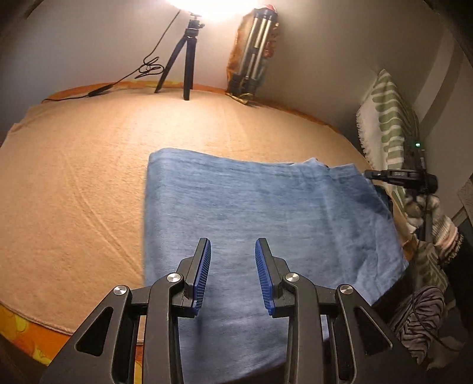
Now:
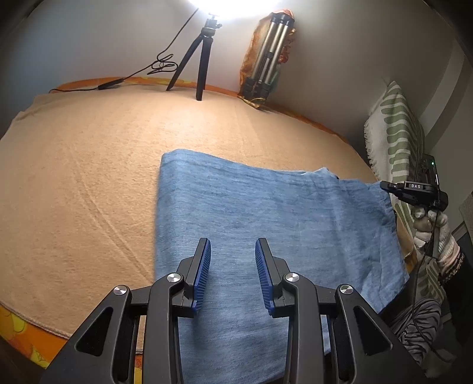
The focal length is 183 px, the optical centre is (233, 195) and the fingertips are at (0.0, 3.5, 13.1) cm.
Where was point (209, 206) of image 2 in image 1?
[193, 200]
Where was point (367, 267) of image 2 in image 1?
[361, 255]
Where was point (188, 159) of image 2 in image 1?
[173, 157]
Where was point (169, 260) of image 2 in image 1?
[155, 252]
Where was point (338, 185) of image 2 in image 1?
[328, 175]
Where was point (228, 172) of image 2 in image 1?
[212, 167]
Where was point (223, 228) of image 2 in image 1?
[207, 220]
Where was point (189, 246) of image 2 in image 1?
[172, 238]
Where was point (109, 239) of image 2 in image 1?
[102, 237]
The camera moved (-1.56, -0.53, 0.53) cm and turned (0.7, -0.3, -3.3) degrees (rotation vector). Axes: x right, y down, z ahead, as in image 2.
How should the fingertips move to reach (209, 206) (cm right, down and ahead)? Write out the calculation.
Match in image 1: (193, 200)
Lens distortion: small
Corrected for the turn = (193, 200) rotated by (-0.7, 0.3, 3.3) degrees = (194, 200)
Shift in x = 194 - 209 = -15 px
Pixels from centre = 194 - 233 = -39 px
Depth = (focal length * move right - pixels from centre * move ahead) / shift = (183 * (-1.56) - (-39) * 0.53) / (-15) = (-285.48 - (-20.67)) / (-15) = -264.81 / (-15) = 17.7 cm
Right of the camera = (x - centre x) * depth / focal length = (209 - 233) * 17.7 / 183 = -2.3 cm
Down from the camera = (y - centre y) * depth / focal length = (206 - 195) * 17.7 / 183 = 1.1 cm
From the fingertips = (right, down, depth) - fingertips = (-2.3, 1.1, 17.7) - (0.0, 3.5, 13.1) = (-2.3, -2.4, 4.6) cm
Between the fingers? no
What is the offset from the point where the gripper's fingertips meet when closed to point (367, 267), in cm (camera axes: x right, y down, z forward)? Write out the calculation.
Match in image 1: (361, 255)
Lens distortion: too large to triangulate
Depth by eye ~ 19.6 cm
Right of the camera ~ 19.4 cm
Down from the camera ~ 10.3 cm
From the fingertips = (right, down, depth) - fingertips = (19.4, 10.3, 19.6) - (0.0, 3.5, 13.1) = (19.4, 6.8, 6.5) cm
Between the fingers? no
